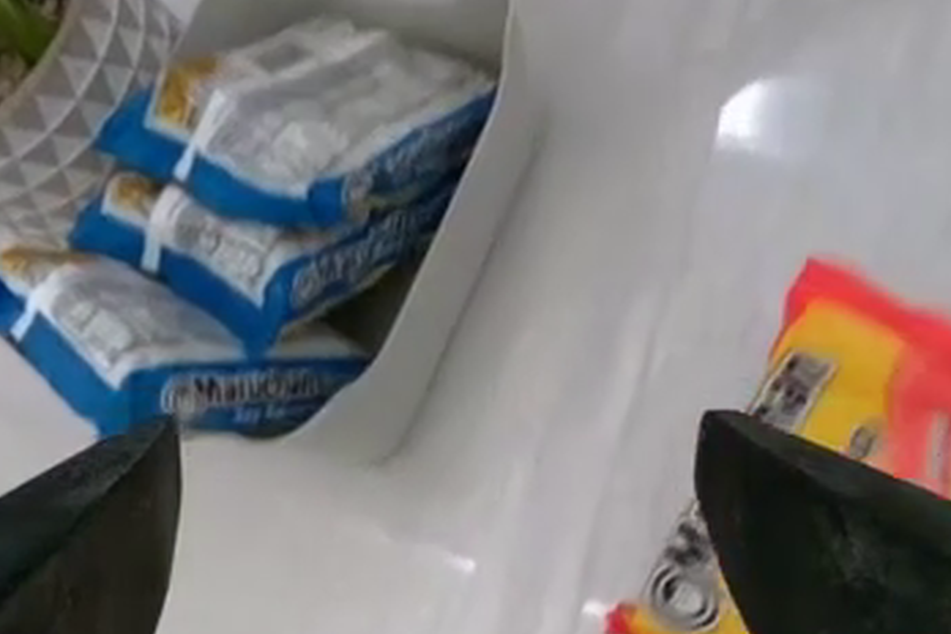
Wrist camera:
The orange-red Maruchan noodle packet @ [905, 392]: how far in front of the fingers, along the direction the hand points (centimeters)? 14.5 centimeters or so.
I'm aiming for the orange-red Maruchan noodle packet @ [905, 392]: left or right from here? Hmm, right.
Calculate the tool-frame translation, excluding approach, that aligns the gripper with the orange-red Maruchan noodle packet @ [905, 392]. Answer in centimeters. Move the gripper 15.0 centimeters to the right and 6.2 centimeters down.
